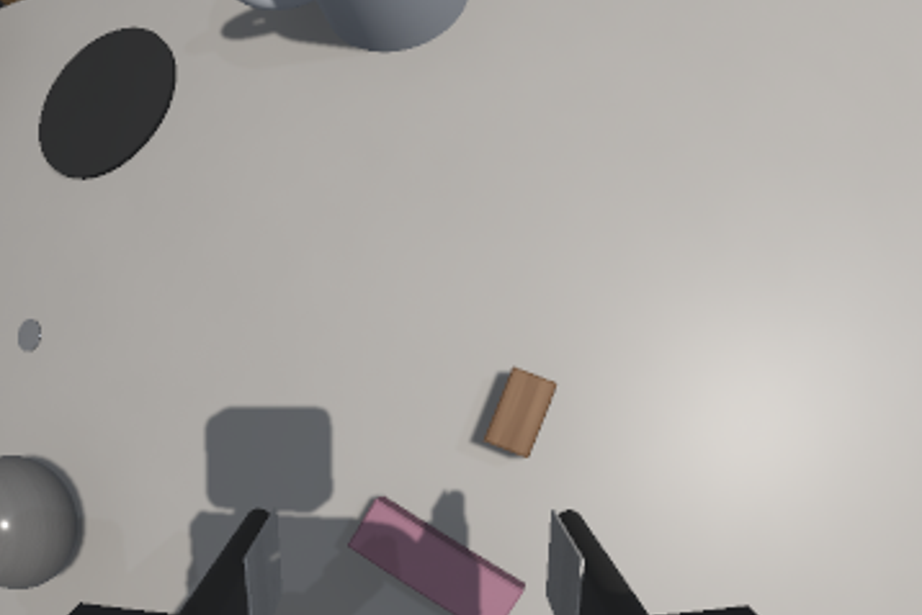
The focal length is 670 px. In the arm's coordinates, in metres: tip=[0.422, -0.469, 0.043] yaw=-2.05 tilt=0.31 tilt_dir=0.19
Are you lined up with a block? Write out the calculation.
Block: pixel (436, 567)
Where the gripper would land: (472, 507)
Offset right in the image ≈ -0.012 m
Offset up in the image ≈ -0.022 m
Image right, in the arm's axes = (cos(yaw), sin(yaw)) = (cos(-2.05), sin(-2.05)) = (-0.461, -0.887)
Image up, in the arm's axes = (-sin(yaw), cos(yaw)) = (0.887, -0.461)
Move = offset right · image right + offset up · image up = -0.012 · (-0.461, -0.887) + (-0.022) · (0.887, -0.461) = (-0.014, 0.021) m
Goal = tip + move = (0.422, -0.469) + (-0.014, 0.021) = (0.408, -0.448) m
Length of the move = √((-0.014)² + 0.021²) = 0.025 m
Lined up (within 0.02 m)? 0.025 ≥ 0.02, so no
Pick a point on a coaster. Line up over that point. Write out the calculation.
Coaster: pixel (106, 104)
Where the gripper would land: (472, 507)
Offset right in the image ≈ -0.206 m
Offset up in the image ≈ 0.214 m
Image right, in the arm's axes = (cos(yaw), sin(yaw)) = (cos(-2.05), sin(-2.05)) = (-0.461, -0.887)
Image up, in the arm's axes = (-sin(yaw), cos(yaw)) = (0.887, -0.461)
Move = offset right · image right + offset up · image up = -0.206 · (-0.461, -0.887) + 0.214 · (0.887, -0.461) = (0.285, 0.084) m
Goal = tip + move = (0.422, -0.469) + (0.285, 0.084) = (0.707, -0.385) m
Length of the move = √(0.285² + 0.084²) = 0.297 m
Already lined up (within 0.02 m)? 0.297 ≥ 0.02, so no
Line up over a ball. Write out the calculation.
Ball: pixel (14, 523)
Where the gripper would land: (472, 507)
Offset right in the image ≈ -0.196 m
Offset up in the image ≈ -0.014 m
Image right, in the arm's axes = (cos(yaw), sin(yaw)) = (cos(-2.05), sin(-2.05)) = (-0.461, -0.887)
Image up, in the arm's axes = (-sin(yaw), cos(yaw)) = (0.887, -0.461)
Move = offset right · image right + offset up · image up = -0.196 · (-0.461, -0.887) + (-0.014) · (0.887, -0.461) = (0.078, 0.180) m
Goal = tip + move = (0.422, -0.469) + (0.078, 0.180) = (0.500, -0.289) m
Length of the move = √(0.078² + 0.180²) = 0.196 m
Already lined up (within 0.02 m)? 0.196 ≥ 0.02, so no
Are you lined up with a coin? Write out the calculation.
Coin: pixel (29, 335)
Where the gripper would land: (472, 507)
Offset right in the image ≈ -0.244 m
Offset up in the image ≈ 0.081 m
Image right, in the arm's axes = (cos(yaw), sin(yaw)) = (cos(-2.05), sin(-2.05)) = (-0.461, -0.887)
Image up, in the arm's axes = (-sin(yaw), cos(yaw)) = (0.887, -0.461)
Move = offset right · image right + offset up · image up = -0.244 · (-0.461, -0.887) + 0.081 · (0.887, -0.461) = (0.184, 0.179) m
Goal = tip + move = (0.422, -0.469) + (0.184, 0.179) = (0.606, -0.290) m
Length of the move = √(0.184² + 0.179²) = 0.257 m
Lined up (within 0.02 m)? 0.257 ≥ 0.02, so no
